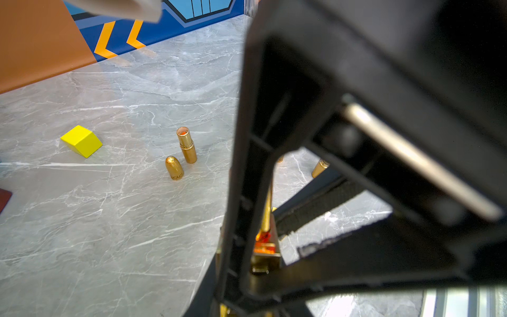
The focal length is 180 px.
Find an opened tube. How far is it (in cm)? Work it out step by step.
Location: (186, 145)
Endpoints: (182, 126), (192, 163)
Span in the image = sqrt((192 - 182)^2 + (163 - 126)^2) = 38 px
Real span ≈ 5.8 cm
Depth = focal length * real span / span in the image = 180 * 5.8 / 38 = 27.5 cm
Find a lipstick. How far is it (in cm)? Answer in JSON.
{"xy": [264, 248], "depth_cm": 6.8}
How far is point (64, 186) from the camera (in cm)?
24.5
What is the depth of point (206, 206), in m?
0.241
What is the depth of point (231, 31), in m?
0.589
